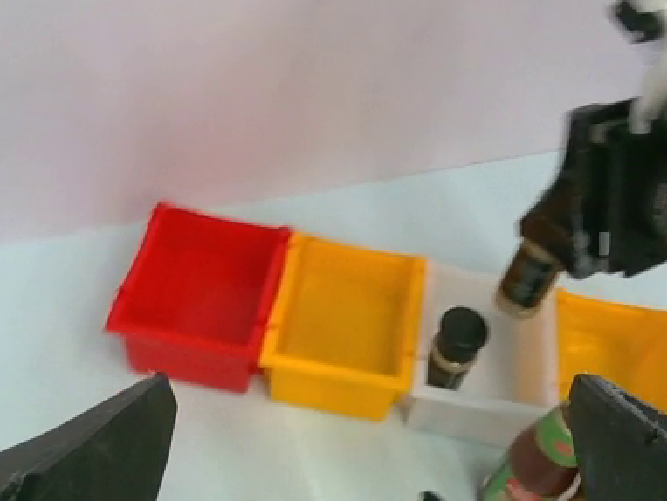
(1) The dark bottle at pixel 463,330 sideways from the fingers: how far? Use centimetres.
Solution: Right by 7.0 cm
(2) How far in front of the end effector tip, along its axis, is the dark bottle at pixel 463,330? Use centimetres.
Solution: Approx. 25.0 cm
